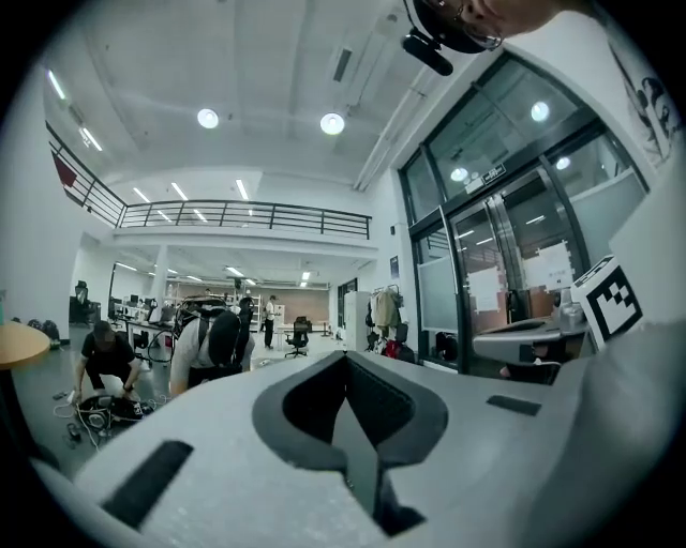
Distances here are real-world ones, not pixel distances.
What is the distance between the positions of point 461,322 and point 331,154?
5356 mm

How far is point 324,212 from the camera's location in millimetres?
4297

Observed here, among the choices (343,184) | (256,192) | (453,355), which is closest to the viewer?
(453,355)

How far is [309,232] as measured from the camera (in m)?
3.749

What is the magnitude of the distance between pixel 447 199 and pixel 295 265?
4.451 m

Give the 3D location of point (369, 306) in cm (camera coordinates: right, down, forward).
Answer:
(67.3, 83.7, 394.3)

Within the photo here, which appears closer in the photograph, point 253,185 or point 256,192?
point 256,192

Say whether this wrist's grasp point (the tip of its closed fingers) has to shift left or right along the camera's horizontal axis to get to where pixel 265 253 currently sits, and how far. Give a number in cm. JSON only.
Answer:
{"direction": "left", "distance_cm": 188.7}

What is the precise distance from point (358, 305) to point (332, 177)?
12.687 feet

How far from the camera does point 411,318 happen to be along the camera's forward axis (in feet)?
9.507

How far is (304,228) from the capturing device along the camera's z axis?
4080 mm

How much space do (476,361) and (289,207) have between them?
4995 mm

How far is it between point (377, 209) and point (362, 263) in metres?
1.758

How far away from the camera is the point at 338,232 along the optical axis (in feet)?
14.108

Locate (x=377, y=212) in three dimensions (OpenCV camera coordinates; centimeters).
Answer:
(97.7, -167.2, 422.7)

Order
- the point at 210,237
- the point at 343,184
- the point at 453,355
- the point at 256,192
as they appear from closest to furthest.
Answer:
the point at 453,355 < the point at 210,237 < the point at 256,192 < the point at 343,184

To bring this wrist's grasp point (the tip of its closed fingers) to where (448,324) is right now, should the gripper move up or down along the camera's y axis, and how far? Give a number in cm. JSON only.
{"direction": "down", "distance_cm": 80.4}

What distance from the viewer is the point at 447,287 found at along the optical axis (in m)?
2.423

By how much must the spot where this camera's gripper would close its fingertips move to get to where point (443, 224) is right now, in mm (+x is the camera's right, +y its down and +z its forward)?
(1794, -930, 2442)

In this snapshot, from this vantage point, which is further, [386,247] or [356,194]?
[356,194]

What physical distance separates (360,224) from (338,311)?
3984mm

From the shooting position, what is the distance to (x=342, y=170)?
14.822 ft

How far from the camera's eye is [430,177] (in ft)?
9.410

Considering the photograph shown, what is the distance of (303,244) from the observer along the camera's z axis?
3741mm

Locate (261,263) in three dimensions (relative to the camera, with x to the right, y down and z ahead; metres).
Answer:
(-2.536, -0.292, 4.743)

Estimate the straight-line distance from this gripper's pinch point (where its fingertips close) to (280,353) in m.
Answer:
4.913

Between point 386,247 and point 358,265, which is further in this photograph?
point 358,265
